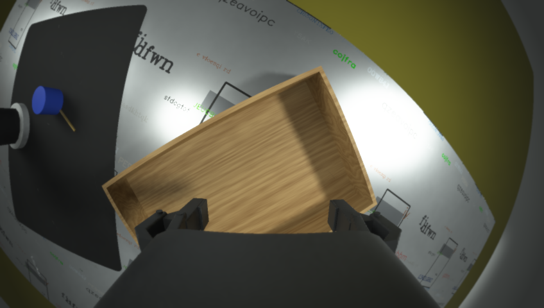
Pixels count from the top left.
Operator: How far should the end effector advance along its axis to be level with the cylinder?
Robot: about 5.0 cm
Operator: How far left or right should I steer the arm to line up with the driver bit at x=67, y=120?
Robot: left by 32.2 cm
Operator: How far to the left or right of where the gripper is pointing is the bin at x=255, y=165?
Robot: left by 1.8 cm
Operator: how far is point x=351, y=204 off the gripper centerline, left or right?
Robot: right by 11.5 cm
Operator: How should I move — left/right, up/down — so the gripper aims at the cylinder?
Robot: left by 33.5 cm, then up by 11.8 cm
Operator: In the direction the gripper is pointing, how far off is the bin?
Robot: about 12.5 cm
